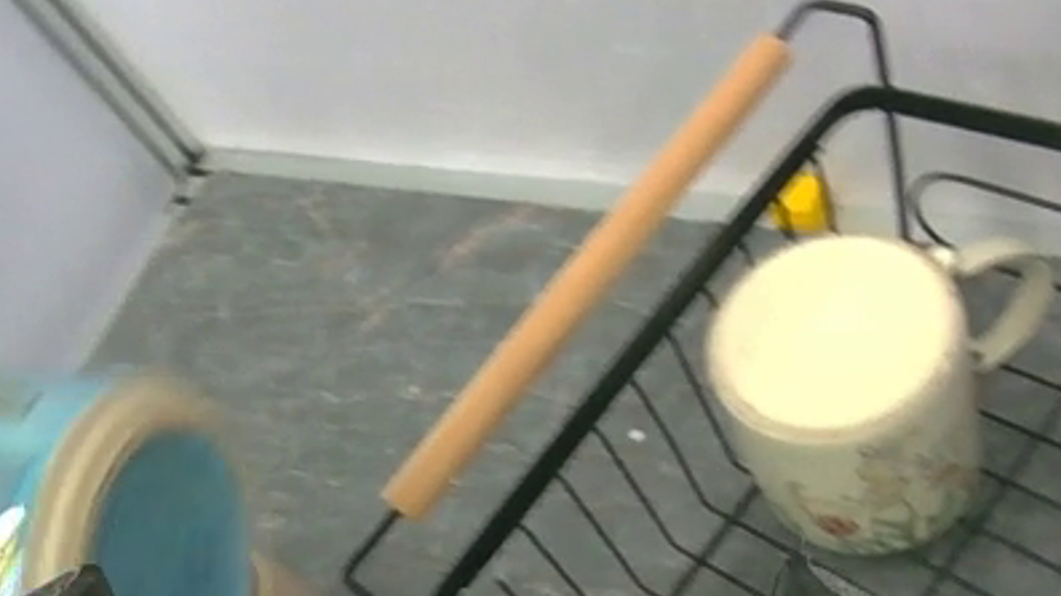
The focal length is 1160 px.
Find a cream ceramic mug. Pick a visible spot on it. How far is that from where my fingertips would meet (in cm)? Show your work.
Where the fingertips would meet: pixel (441, 593), depth ≈ 15.0 cm
Cream ceramic mug: pixel (848, 359), depth ≈ 45.5 cm
Forward = object depth − fingertip depth = 45.5 − 15.0 = 30.5 cm
Right of the fingertips ≈ 15.7 cm
Down from the fingertips ≈ -5.8 cm
Straight-line distance = √(forward² + right² + down²) = √(30.5² + 15.7² + (-5.8)²) = 34.8 cm
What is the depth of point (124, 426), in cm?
20.6
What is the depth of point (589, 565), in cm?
61.8
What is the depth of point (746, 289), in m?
0.49
